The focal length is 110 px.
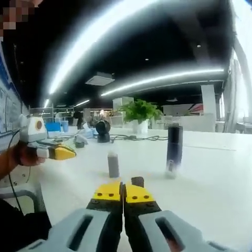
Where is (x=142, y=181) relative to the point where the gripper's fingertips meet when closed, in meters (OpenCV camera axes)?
(0.020, 0.049, 0.069)

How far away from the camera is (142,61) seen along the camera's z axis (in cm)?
292.2

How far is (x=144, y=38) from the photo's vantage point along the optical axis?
75.68 inches

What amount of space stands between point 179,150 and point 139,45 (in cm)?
287.2

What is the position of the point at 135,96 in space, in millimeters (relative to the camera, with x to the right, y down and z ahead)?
(462, -1498, 5438)

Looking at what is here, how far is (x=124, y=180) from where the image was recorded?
23.7 cm

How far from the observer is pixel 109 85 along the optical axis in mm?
4687

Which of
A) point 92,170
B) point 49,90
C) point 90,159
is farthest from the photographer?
point 49,90

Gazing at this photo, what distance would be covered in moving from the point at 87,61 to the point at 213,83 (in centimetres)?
546.4

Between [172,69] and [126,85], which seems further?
[126,85]

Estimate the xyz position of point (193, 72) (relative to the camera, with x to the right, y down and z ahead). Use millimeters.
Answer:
(2470, -1984, 3181)

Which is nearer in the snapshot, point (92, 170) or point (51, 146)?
point (51, 146)

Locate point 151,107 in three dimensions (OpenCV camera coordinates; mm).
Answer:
(223, -160, 947)

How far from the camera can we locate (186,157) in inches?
13.62

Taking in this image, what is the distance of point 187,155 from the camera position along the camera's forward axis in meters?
0.361

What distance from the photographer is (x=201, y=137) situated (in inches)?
24.73

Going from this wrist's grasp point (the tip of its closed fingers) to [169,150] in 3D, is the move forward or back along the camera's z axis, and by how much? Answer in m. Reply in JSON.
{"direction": "forward", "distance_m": 0.102}

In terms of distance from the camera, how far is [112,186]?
0.295ft

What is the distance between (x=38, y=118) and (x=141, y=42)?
9.048ft

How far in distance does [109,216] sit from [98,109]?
548.4 centimetres

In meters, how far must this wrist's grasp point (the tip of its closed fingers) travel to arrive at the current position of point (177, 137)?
0.137

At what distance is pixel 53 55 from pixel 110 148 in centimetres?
307.7

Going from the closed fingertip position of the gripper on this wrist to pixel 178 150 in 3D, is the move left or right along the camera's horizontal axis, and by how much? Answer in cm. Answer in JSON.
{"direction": "right", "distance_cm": 10.1}

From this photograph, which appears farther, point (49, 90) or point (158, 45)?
point (49, 90)

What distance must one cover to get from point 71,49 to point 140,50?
5.785 ft

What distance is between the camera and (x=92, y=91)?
16.510ft

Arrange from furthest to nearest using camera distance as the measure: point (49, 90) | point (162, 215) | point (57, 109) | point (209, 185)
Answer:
point (57, 109), point (49, 90), point (209, 185), point (162, 215)
